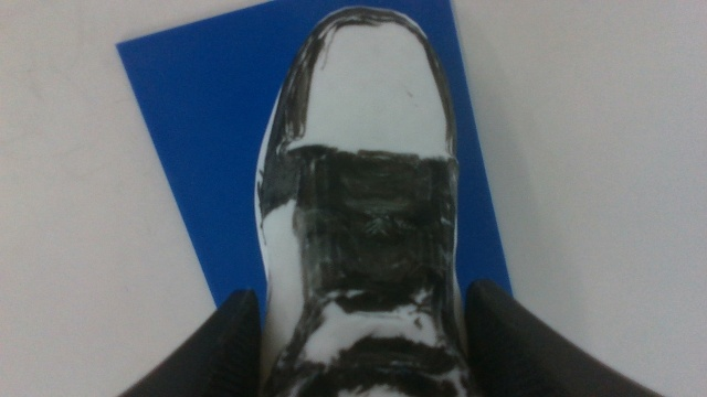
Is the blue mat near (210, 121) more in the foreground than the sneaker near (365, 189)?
no
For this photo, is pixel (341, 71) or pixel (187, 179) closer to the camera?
pixel (341, 71)
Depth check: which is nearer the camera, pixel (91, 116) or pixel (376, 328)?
pixel (376, 328)
